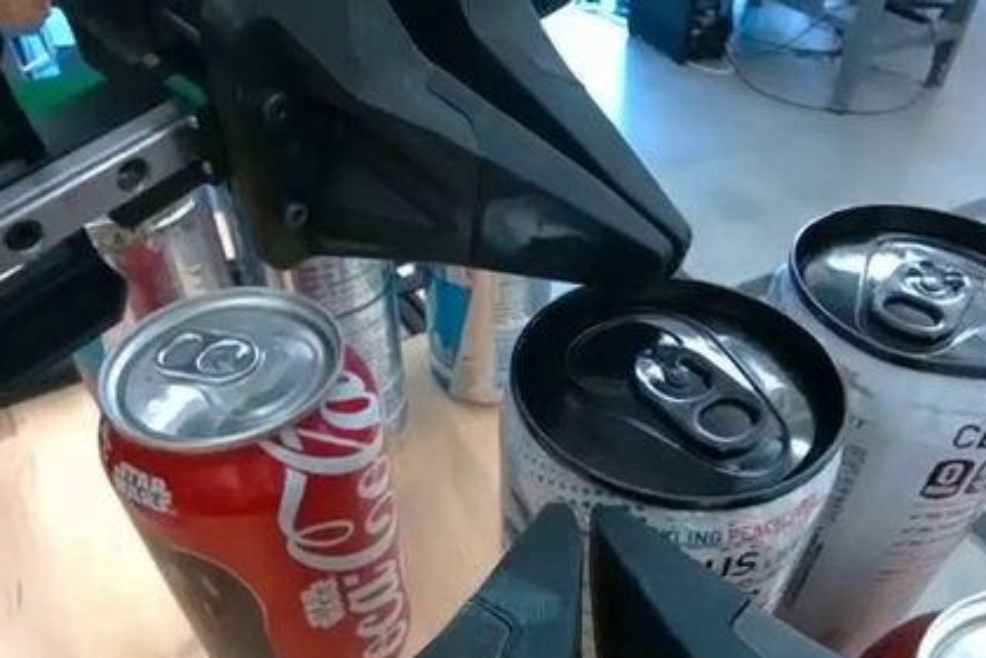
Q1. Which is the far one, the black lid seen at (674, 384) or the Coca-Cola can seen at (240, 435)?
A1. Between the black lid seen at (674, 384) and the Coca-Cola can seen at (240, 435), the one lying at greater depth is the Coca-Cola can.

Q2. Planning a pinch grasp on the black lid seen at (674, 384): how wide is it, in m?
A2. Measured across, the black lid seen at (674, 384) comes to 0.052 m.

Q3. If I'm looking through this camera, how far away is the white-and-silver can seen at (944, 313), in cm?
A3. In camera coordinates, the white-and-silver can seen at (944, 313) has a depth of 13.9 cm.

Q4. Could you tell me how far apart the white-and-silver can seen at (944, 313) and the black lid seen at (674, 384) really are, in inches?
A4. Measured in 3D, the distance from the white-and-silver can seen at (944, 313) to the black lid seen at (674, 384) is 2.2 in.

